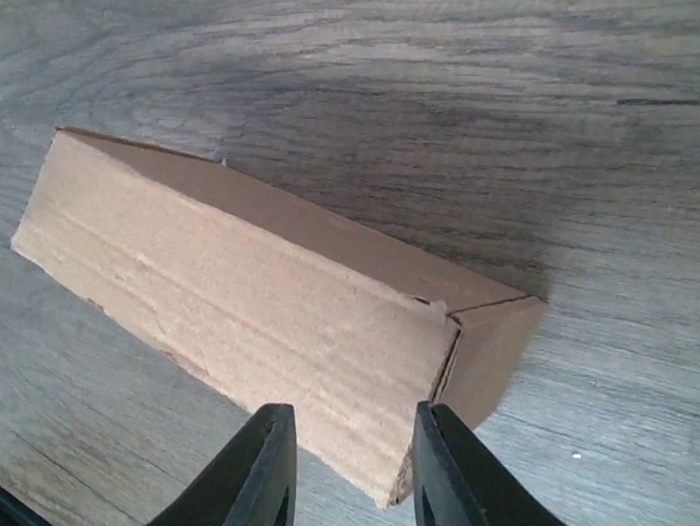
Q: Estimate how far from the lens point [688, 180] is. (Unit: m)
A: 0.173 metres.
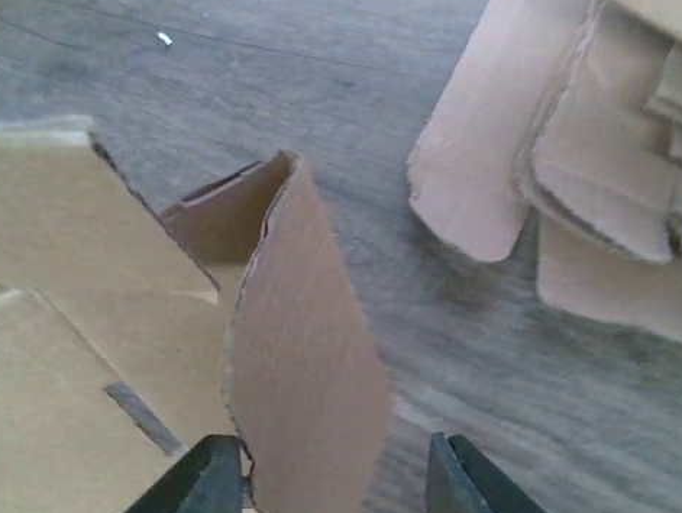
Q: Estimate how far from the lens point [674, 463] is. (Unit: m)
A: 0.194 metres.
